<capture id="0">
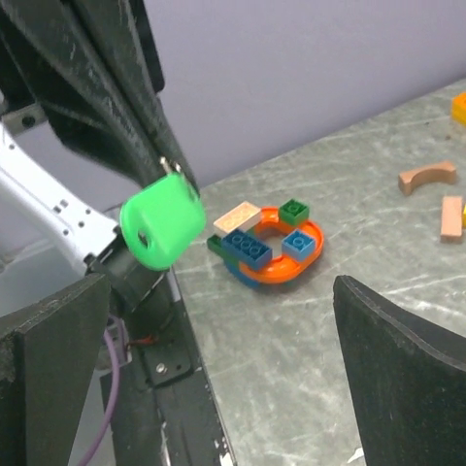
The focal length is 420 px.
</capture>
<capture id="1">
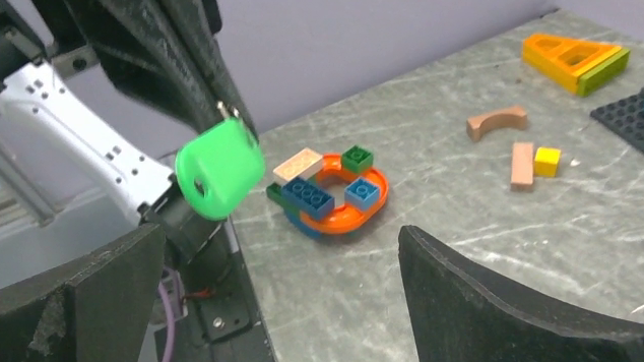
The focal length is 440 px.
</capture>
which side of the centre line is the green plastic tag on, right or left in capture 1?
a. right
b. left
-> b
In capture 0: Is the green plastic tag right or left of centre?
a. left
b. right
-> a
